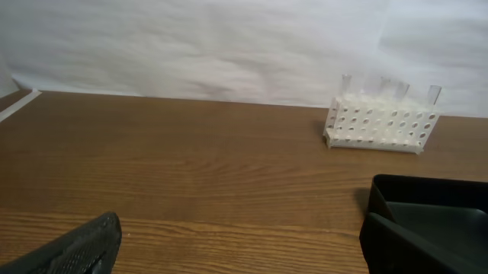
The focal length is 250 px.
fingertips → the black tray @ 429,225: 34.7 cm
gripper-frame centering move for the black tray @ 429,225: right by 24.0 cm / down by 17.3 cm
